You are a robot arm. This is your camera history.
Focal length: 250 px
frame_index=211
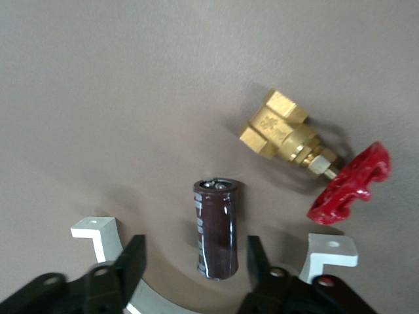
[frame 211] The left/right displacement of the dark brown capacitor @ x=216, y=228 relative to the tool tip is 0.5 inches right.
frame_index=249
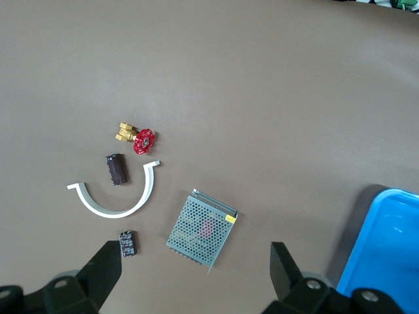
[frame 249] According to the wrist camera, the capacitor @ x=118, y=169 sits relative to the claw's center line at 0.5 inches up.
